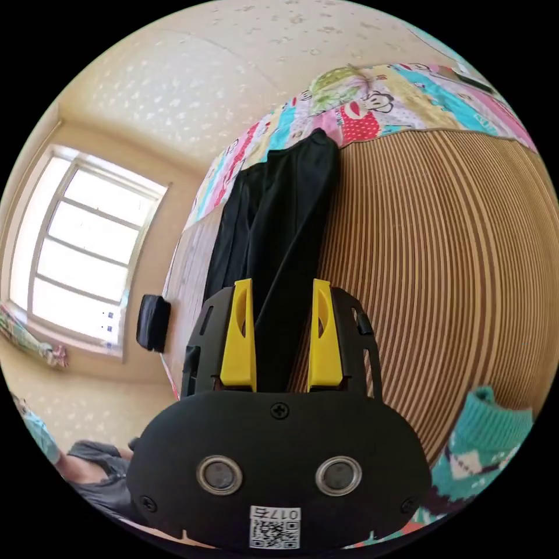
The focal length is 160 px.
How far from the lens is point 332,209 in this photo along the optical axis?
257mm

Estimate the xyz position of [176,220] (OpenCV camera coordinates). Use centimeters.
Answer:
(-108.4, -67.8, 143.3)

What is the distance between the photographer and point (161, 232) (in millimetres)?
1343

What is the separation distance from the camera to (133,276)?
3.975ft

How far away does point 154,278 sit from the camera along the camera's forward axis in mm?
1354

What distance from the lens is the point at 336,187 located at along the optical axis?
26.2 cm

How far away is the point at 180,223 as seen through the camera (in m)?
1.466

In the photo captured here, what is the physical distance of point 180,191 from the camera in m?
1.404

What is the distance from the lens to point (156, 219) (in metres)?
1.292

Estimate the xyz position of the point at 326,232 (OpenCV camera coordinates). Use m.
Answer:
(0.078, -0.088, 0.256)

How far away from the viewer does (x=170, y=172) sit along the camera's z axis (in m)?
1.281

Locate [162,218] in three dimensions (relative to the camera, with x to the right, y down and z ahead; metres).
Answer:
(-1.203, -0.693, 1.335)
